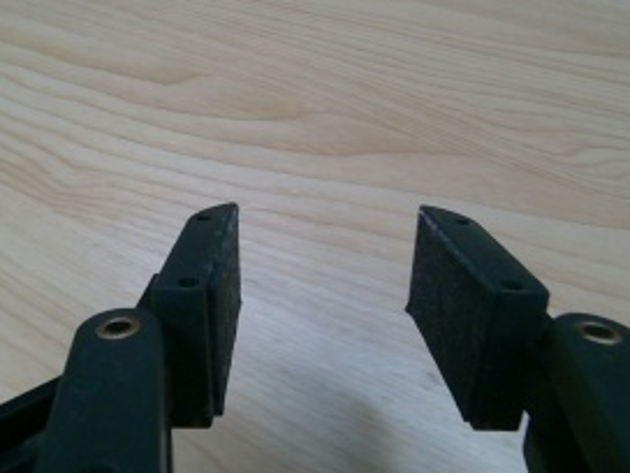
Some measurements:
- depth at pixel (195, 242) (cm): 8.5
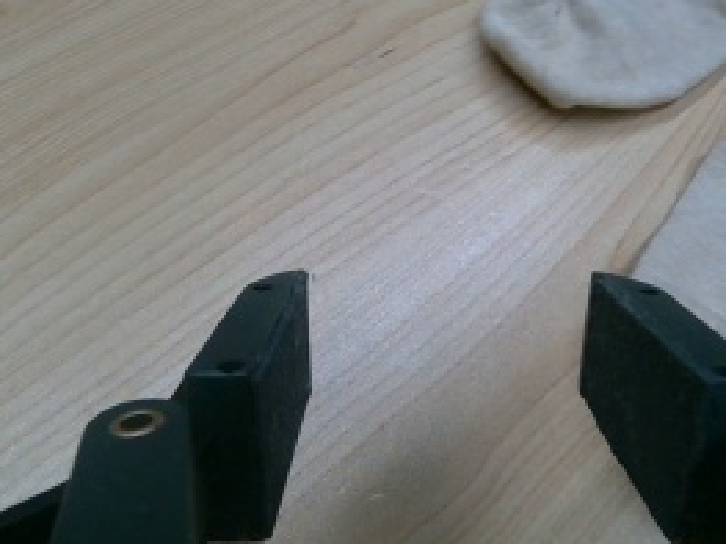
- depth at pixel (211, 512) (cm): 7.6
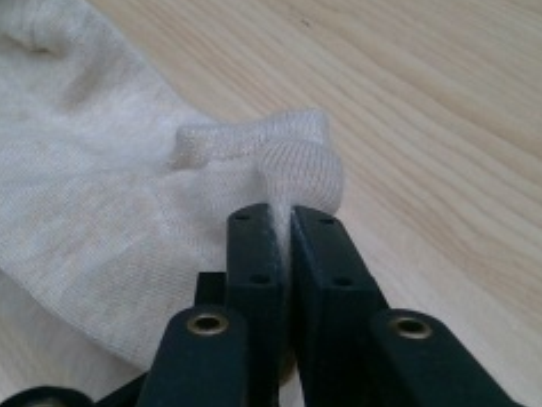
- depth at pixel (522, 216) (cm): 18.8
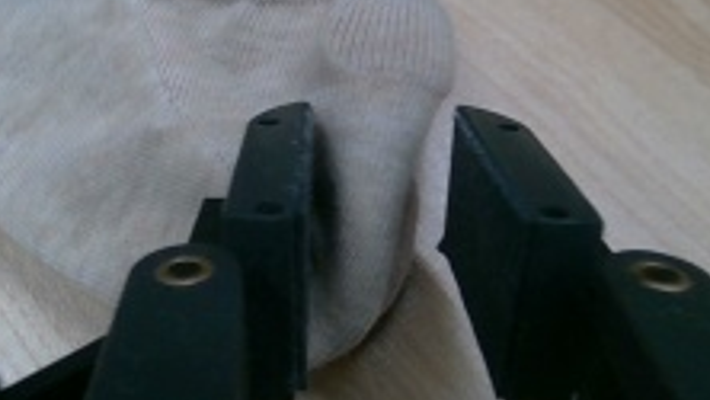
- depth at pixel (135, 216) (cm): 9.9
